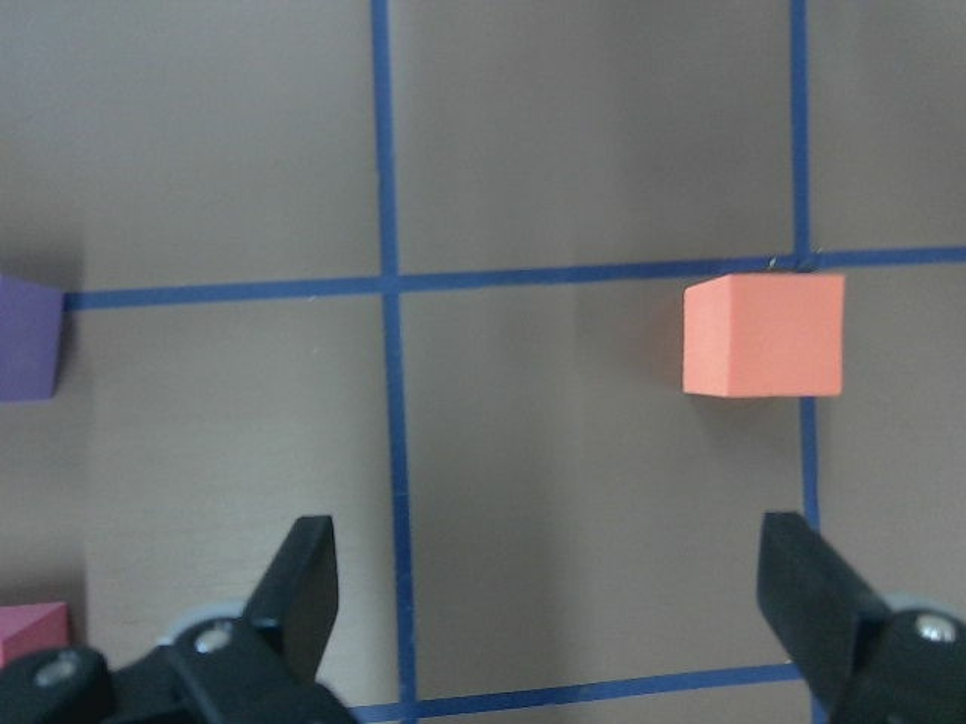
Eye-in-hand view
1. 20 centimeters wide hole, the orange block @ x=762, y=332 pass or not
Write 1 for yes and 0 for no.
1
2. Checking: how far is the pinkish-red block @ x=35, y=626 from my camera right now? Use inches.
roughly 13.9 inches
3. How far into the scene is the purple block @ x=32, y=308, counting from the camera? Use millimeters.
roughly 354 millimeters
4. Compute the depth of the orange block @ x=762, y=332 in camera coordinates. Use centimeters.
roughly 35.3 centimeters
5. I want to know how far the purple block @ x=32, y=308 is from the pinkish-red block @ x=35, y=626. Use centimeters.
roughly 16.1 centimeters
